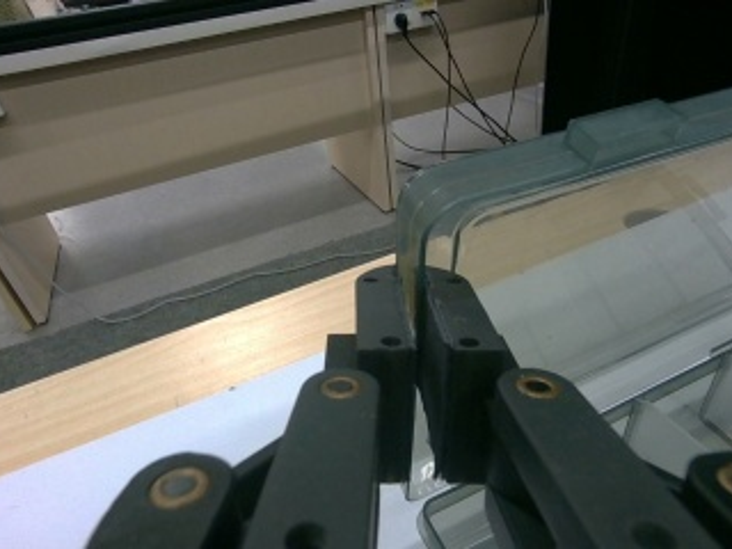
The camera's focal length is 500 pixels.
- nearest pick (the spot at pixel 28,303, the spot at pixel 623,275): The spot at pixel 623,275
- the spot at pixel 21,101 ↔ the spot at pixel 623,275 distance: 56 inches
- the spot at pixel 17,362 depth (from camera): 52 inches
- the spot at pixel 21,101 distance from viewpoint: 46 inches
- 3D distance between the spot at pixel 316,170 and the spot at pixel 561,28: 48 inches
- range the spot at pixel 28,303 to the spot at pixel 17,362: 7 inches
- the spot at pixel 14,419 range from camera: 12 inches
